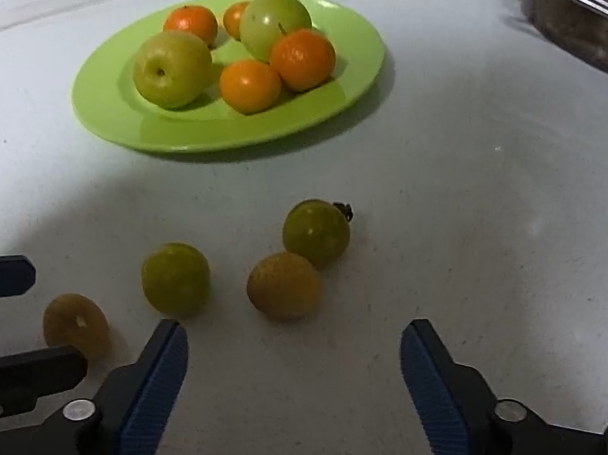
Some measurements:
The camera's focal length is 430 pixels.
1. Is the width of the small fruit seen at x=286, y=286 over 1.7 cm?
yes
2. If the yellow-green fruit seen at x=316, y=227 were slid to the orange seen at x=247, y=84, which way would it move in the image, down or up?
up
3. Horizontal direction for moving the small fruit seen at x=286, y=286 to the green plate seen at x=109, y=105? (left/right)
left
